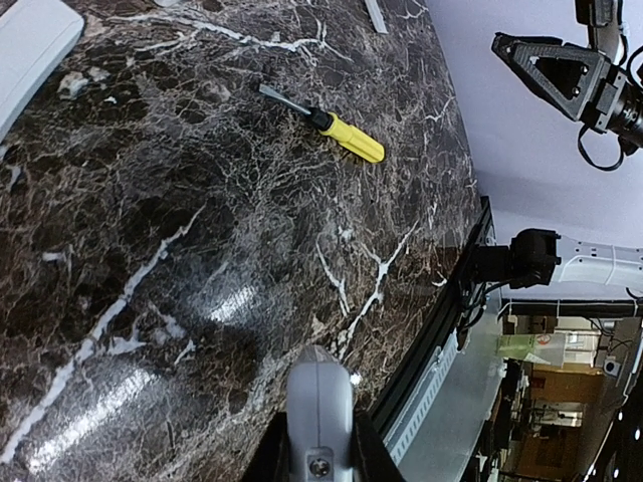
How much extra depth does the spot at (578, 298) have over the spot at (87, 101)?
That's about 20.1 inches.
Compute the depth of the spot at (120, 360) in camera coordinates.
I'd estimate 5.7 inches.
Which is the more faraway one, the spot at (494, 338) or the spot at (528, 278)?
The spot at (494, 338) is further away.
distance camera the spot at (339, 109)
Its depth is about 11.1 inches.
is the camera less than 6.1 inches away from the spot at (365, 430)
yes
